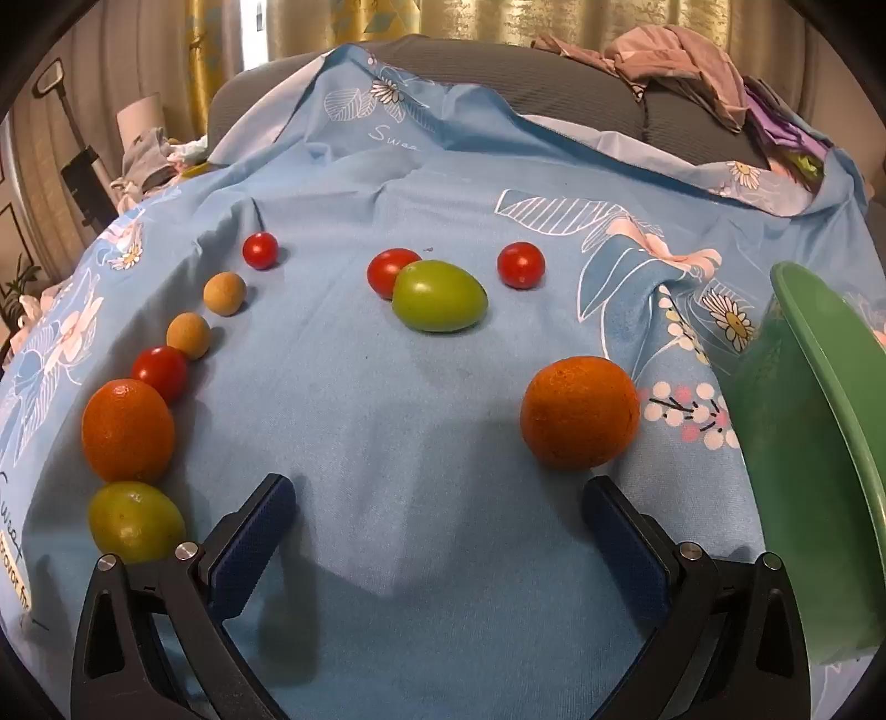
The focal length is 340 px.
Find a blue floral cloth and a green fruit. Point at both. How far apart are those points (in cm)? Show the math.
Blue floral cloth: pixel (438, 581), depth ≈ 9.2 cm
Green fruit: pixel (435, 296), depth ≈ 14.2 cm
Difference in the image plane ≈ 9.7 cm
Depth difference = 14.2 − 9.2 = 5.0 cm
Total distance = √(difference in the image plane² + depth difference²) = √(9.7² + 5.0²) = 10.9 cm
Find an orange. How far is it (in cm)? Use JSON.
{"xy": [580, 411], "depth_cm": 9.4}
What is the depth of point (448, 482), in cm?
11.5
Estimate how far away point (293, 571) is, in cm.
9.1
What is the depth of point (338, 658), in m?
0.072
